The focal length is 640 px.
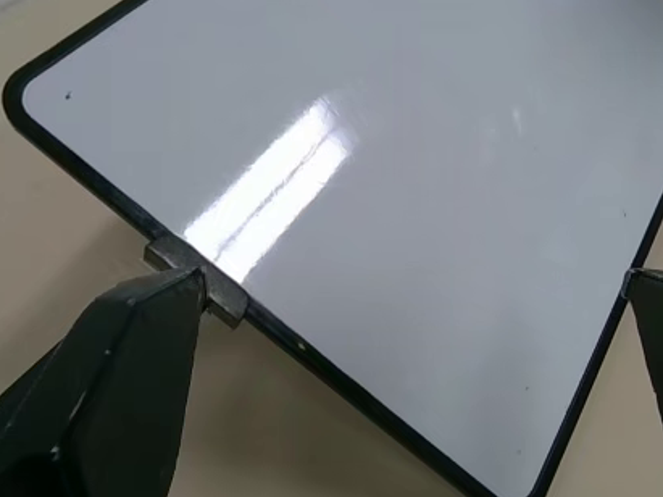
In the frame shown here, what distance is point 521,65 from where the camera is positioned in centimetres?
25.8

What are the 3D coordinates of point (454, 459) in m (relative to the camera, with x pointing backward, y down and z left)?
(-0.185, 0.061, -0.036)

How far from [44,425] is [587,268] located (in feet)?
0.672

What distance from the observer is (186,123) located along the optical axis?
19.5 cm

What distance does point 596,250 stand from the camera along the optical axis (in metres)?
0.232

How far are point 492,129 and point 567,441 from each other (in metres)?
0.114

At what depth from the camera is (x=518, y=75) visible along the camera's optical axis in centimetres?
25.5

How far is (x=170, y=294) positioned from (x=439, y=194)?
145 millimetres

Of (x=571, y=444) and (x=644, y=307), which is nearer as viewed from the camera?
(x=644, y=307)

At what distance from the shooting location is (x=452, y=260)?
0.210m

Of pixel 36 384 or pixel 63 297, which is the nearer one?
pixel 36 384

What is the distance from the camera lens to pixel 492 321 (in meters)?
0.207

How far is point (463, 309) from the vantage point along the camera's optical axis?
205 millimetres

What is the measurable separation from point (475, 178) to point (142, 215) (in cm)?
11.5

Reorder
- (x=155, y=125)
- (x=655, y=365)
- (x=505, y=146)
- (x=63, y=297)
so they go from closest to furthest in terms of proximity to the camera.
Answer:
1. (x=655, y=365)
2. (x=155, y=125)
3. (x=505, y=146)
4. (x=63, y=297)

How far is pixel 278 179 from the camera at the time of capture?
199 millimetres

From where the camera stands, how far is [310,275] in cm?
19.1

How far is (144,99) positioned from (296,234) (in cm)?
6.1

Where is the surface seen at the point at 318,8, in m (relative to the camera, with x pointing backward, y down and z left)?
(-0.230, -0.087, 0.005)

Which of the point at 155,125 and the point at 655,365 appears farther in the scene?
the point at 155,125

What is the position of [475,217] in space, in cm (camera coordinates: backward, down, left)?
(-22.0, -1.1, -5.0)

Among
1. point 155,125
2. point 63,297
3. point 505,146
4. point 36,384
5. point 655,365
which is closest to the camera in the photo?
point 36,384

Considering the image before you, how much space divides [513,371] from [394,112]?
0.098m
